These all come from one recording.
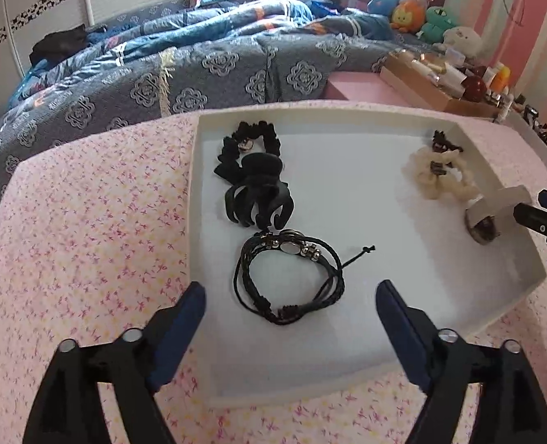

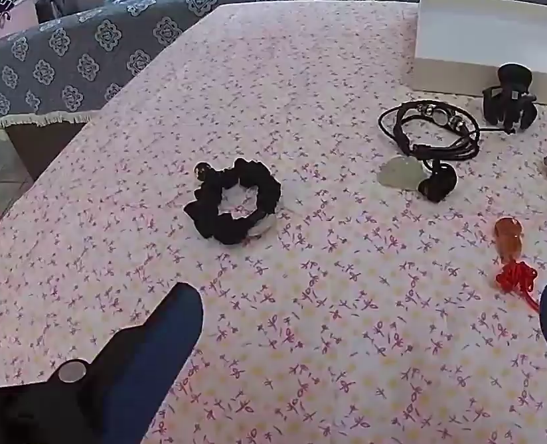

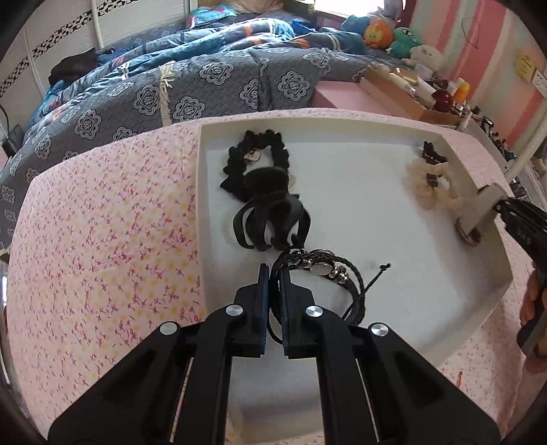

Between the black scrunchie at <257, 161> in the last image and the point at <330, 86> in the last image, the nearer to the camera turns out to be the black scrunchie at <257, 161> in the last image.
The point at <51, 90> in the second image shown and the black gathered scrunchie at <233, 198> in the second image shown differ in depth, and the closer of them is the black gathered scrunchie at <233, 198> in the second image shown.
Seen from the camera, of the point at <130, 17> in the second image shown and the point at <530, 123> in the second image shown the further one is the point at <130, 17> in the second image shown.
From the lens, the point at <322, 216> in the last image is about seventeen centimetres away.
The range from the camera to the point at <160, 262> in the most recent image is fourteen centimetres.
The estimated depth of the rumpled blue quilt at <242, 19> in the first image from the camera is eighty-four centimetres.
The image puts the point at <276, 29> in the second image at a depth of fifty centimetres.
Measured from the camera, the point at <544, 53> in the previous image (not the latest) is thirty-seven centimetres away.
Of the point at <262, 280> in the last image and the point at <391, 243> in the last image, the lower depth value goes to the point at <262, 280> in the last image.
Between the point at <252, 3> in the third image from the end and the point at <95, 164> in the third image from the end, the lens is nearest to the point at <95, 164> in the third image from the end.
